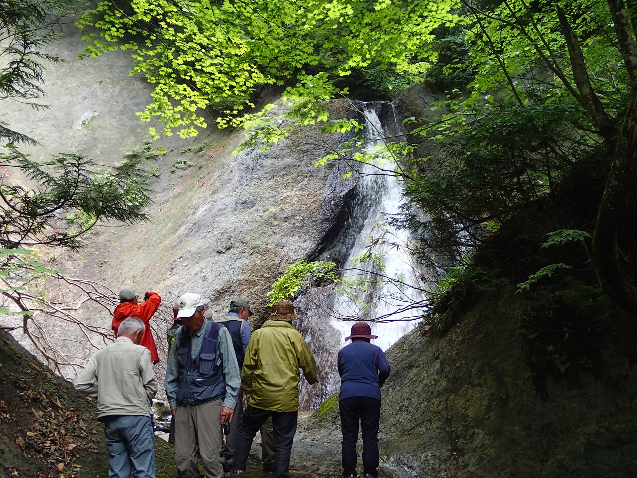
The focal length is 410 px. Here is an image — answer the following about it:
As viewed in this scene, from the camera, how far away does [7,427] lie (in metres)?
3.68

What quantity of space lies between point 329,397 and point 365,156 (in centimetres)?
544

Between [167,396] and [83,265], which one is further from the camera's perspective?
[83,265]

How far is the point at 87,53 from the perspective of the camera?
7238 mm

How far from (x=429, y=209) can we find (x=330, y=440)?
438 centimetres

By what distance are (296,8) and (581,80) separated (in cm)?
422

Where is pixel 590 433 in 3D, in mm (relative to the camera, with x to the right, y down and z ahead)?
(2788, 1992, 4227)

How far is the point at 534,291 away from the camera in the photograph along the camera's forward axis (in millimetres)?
5344

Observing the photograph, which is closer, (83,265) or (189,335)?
(189,335)

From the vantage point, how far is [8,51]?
521 centimetres

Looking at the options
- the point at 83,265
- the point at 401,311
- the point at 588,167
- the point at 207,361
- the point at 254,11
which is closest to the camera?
the point at 207,361

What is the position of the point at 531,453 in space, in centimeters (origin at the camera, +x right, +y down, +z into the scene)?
(229, 231, 444)

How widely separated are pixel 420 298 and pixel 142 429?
9003 millimetres

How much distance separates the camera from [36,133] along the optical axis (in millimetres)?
17594

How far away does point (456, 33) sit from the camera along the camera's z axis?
649 inches

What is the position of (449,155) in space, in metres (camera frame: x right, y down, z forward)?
(1.82, -1.16, 5.76)

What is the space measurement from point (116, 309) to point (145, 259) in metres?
8.64

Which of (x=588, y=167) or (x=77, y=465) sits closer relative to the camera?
(x=77, y=465)

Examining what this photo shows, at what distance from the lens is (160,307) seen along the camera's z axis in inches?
440

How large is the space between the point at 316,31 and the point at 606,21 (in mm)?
4216

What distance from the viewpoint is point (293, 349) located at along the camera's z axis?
4.40 metres

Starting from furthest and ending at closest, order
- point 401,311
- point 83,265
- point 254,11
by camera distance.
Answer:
point 83,265
point 401,311
point 254,11

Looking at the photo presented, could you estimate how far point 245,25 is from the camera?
6.81 meters
